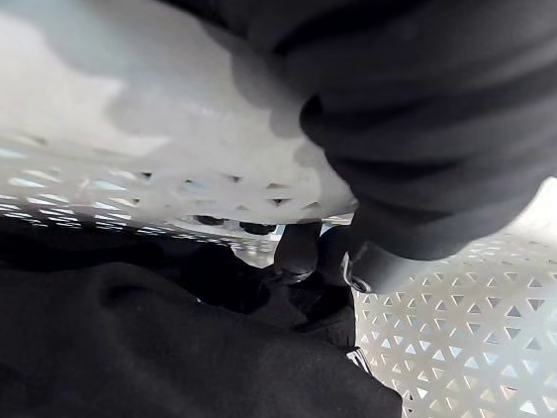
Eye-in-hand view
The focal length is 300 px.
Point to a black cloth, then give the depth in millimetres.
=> [146, 365], 94 millimeters
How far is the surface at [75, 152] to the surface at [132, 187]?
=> Approx. 23 millimeters
